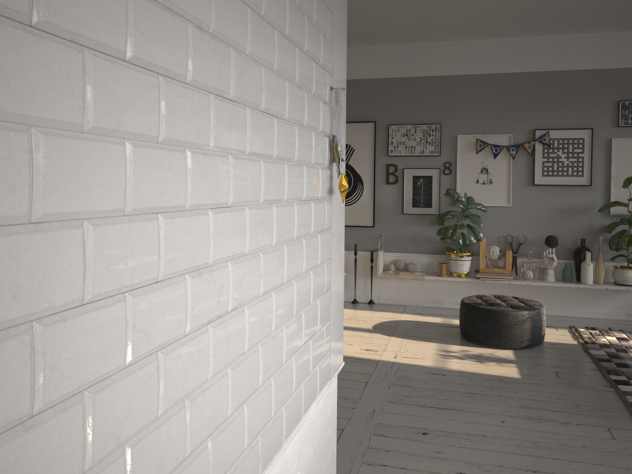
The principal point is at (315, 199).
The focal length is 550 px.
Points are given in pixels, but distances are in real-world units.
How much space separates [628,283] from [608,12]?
264 centimetres

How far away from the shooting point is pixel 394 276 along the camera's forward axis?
6.05 metres

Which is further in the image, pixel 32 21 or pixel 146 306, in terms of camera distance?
pixel 146 306

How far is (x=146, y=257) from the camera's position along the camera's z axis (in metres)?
0.90

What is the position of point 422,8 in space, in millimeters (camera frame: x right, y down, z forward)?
(977, -1751, 5012)

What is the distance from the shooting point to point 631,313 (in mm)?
5687

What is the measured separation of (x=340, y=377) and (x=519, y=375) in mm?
1307

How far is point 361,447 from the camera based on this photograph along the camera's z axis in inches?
112

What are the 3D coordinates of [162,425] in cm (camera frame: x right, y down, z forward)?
(-27, 40, 96)

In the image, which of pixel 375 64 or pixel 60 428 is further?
pixel 375 64

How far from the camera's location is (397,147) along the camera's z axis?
6.29 meters

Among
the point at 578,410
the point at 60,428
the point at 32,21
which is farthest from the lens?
the point at 578,410

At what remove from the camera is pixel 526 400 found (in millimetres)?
3513

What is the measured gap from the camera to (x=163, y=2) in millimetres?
947

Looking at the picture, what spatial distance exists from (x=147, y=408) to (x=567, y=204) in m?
5.76

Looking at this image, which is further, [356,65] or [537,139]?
[356,65]

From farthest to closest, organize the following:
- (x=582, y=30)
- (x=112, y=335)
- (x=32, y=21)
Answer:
1. (x=582, y=30)
2. (x=112, y=335)
3. (x=32, y=21)

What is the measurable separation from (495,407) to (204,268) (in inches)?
113

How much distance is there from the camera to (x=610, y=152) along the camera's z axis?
5721 millimetres

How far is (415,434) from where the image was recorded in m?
3.01

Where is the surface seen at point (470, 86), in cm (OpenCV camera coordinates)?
(172, -126, 608)

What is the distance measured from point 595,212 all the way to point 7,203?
6.12m

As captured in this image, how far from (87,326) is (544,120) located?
5.92m
